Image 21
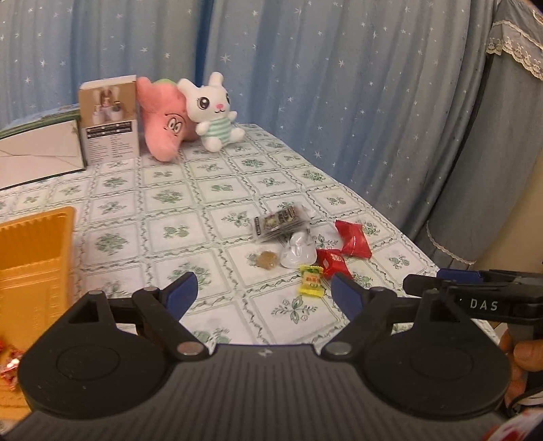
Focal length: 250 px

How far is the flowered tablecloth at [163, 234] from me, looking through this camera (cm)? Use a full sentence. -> The flowered tablecloth at [163, 234] has a depth from the camera of 35.0 centimeters.
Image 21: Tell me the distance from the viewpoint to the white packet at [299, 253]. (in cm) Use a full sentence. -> The z-distance from the camera to the white packet at [299, 253] is 33.1 centimeters.
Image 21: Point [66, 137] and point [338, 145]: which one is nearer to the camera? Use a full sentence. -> When point [66, 137] and point [338, 145] are compared by distance to the camera, the closer is point [66, 137].
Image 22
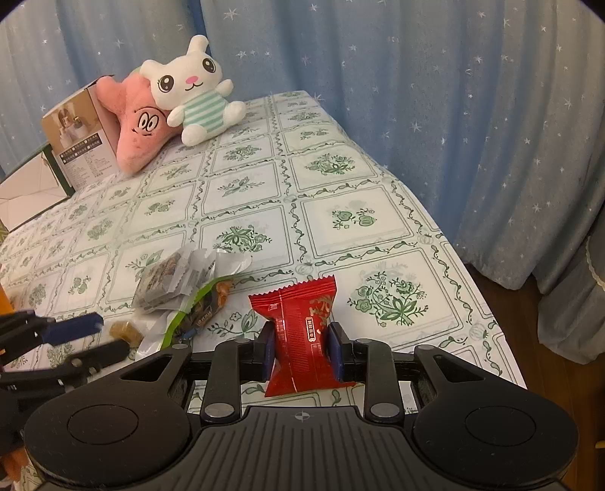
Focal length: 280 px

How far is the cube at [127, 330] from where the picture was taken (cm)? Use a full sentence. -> The distance between the camera and the cube at [127, 330] comes out to 19.0 centimeters.
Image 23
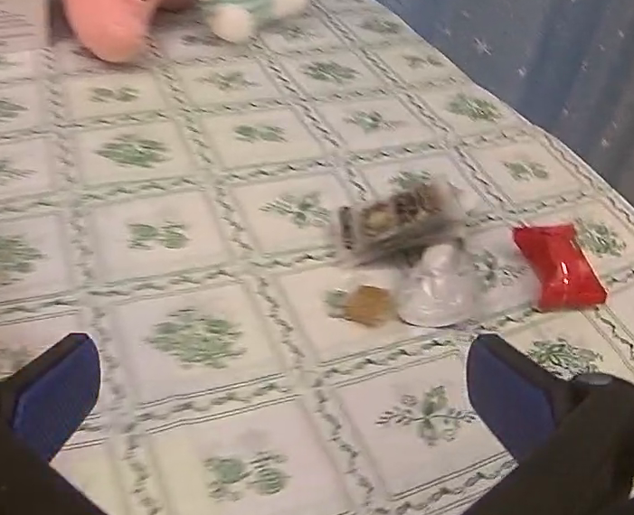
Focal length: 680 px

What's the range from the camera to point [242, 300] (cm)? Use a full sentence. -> From where the picture was taken, point [242, 300] is about 39.6 centimeters away.
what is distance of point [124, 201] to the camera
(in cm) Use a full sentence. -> Looking through the camera, point [124, 201] is about 44.1 centimeters away.
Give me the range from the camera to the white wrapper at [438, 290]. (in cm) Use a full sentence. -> The distance between the lens and the white wrapper at [438, 290] is 40.5 centimeters.
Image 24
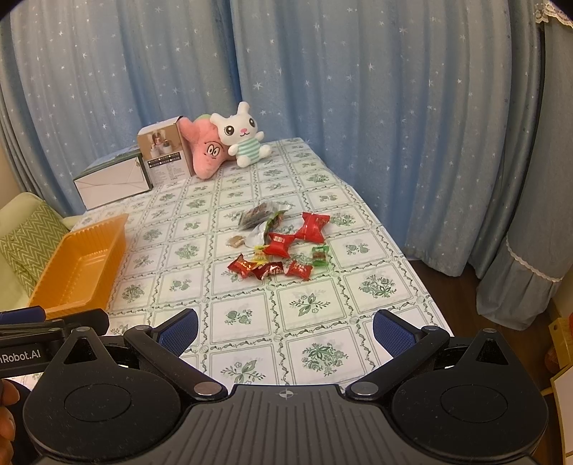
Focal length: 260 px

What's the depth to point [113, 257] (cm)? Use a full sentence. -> Point [113, 257] sits 45.4 centimeters from the camera.
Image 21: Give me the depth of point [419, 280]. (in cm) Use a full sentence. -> Point [419, 280] lies at roughly 19.8 centimeters from the camera.
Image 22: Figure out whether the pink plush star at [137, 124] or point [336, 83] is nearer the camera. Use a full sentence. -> Out of point [336, 83] and the pink plush star at [137, 124], closest to the camera is the pink plush star at [137, 124].
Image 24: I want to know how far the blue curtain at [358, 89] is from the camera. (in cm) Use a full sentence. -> From the lens, the blue curtain at [358, 89] is about 82.9 centimeters away.
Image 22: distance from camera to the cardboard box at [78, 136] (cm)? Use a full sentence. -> The camera sees the cardboard box at [78, 136] at a depth of 36.2 centimeters.
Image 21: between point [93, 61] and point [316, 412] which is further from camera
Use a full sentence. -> Of point [93, 61] and point [316, 412], the one farther from the camera is point [93, 61].
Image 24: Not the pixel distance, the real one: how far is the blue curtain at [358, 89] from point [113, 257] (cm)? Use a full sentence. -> The blue curtain at [358, 89] and point [113, 257] sit about 92.6 centimeters from each other.
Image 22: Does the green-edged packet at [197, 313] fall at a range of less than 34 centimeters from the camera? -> yes
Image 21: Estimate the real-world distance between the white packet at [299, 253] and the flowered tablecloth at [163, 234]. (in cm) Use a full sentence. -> The distance from the white packet at [299, 253] to the flowered tablecloth at [163, 234] is 19.5 centimeters.
